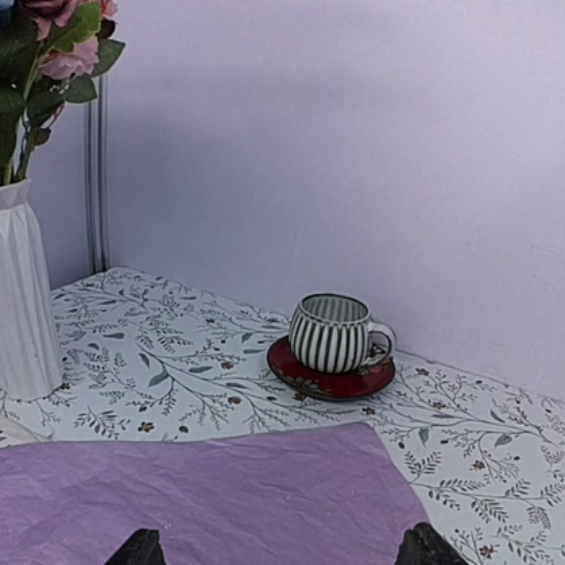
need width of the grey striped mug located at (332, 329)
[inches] 5 in
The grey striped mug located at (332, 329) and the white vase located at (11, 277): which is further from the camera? The grey striped mug
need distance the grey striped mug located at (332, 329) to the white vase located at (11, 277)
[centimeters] 35 cm
